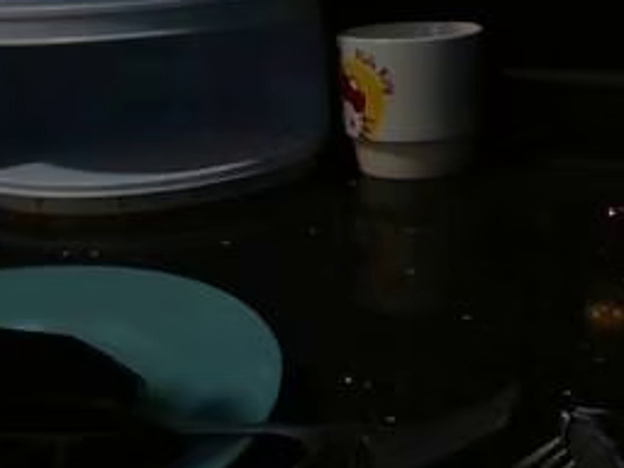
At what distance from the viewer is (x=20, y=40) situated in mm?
525

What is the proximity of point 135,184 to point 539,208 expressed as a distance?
224mm

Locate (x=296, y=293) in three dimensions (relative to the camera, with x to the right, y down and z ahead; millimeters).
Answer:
(-6, 26, 421)

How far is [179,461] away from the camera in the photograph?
26.8 cm

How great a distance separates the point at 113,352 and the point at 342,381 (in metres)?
0.085

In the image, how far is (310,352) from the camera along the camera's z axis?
36.3cm

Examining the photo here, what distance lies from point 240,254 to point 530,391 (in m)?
0.197

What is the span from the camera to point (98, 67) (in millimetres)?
541

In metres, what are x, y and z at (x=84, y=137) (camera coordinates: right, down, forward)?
(-0.127, -0.054, 0.568)

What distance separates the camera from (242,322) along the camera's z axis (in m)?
0.348

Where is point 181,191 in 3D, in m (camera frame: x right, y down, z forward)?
(-0.072, -0.024, 0.560)

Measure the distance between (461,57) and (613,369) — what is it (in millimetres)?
263

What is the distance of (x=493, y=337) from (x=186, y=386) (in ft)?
0.383

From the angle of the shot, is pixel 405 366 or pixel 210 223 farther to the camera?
pixel 210 223

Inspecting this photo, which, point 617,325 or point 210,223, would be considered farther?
point 210,223

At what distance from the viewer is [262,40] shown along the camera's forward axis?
1.864ft

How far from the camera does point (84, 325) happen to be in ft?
1.221

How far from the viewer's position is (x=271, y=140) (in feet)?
1.916

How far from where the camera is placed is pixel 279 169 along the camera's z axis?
0.584m

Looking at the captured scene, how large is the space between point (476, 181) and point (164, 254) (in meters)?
0.186
